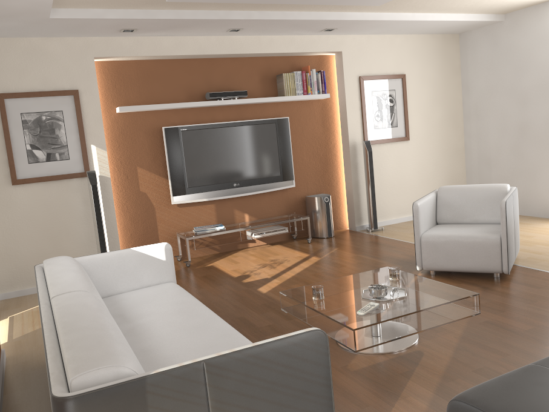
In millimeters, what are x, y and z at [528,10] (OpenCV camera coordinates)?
(3093, -2380, 6501)

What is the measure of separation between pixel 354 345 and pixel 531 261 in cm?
277

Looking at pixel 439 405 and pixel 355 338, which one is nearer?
pixel 439 405

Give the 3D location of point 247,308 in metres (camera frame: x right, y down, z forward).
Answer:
(-0.22, 0.82, 4.31)

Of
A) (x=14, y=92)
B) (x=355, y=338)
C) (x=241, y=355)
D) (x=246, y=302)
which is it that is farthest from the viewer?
(x=14, y=92)

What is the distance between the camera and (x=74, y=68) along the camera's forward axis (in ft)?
17.9

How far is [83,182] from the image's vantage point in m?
5.58

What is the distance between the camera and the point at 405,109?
7227 millimetres

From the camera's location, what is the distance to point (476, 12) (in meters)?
6.52

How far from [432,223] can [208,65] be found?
3.17 m

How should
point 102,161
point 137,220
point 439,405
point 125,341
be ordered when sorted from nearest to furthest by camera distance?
point 125,341 → point 439,405 → point 102,161 → point 137,220

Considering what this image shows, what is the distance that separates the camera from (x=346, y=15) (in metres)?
5.84

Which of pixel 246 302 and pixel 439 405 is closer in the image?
pixel 439 405

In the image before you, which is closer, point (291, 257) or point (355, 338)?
point (355, 338)

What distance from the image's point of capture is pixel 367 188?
6898mm

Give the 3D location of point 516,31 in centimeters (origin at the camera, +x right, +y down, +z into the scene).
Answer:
(303, -219, 670)

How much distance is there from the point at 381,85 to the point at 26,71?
423cm

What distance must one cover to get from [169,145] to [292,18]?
6.35 feet

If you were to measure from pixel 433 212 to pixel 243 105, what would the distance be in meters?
2.72

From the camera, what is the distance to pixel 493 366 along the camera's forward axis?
2.88m

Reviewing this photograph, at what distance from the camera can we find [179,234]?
617 cm

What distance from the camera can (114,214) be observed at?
5.74m

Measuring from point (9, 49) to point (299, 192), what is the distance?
3.61 metres
